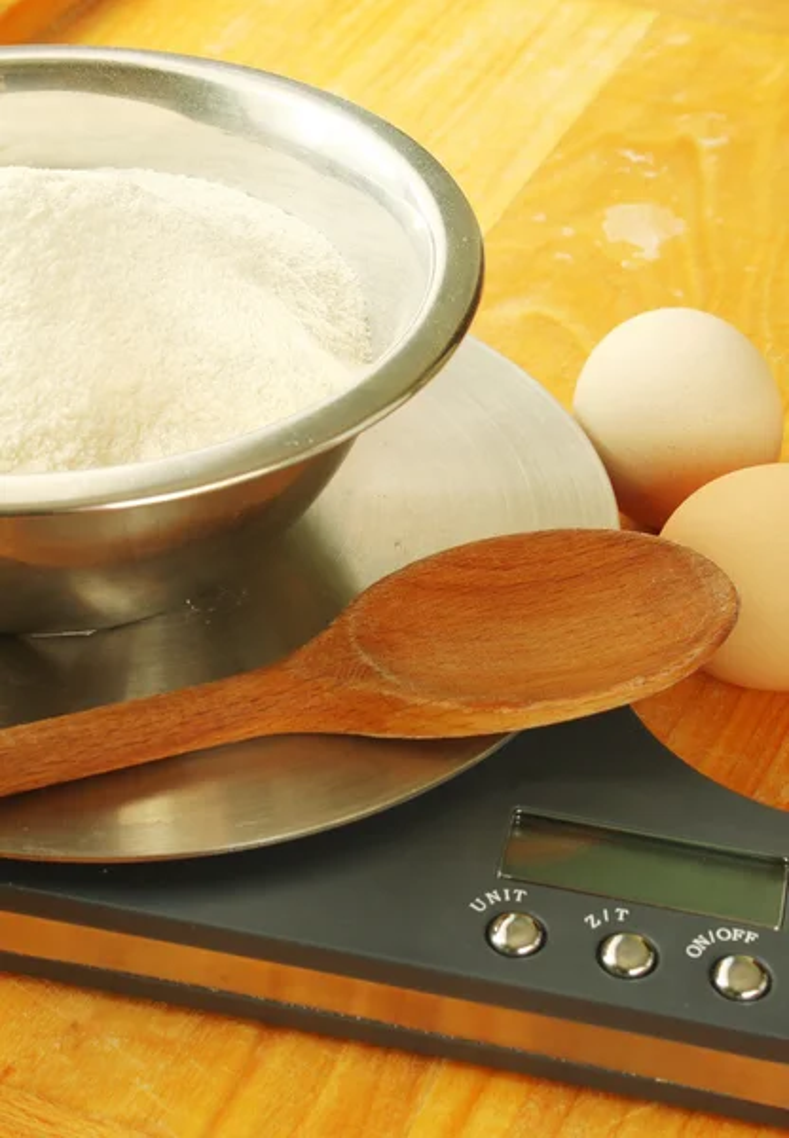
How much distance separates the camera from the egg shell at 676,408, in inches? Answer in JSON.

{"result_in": 23}

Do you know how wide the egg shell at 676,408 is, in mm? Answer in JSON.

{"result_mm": 43}

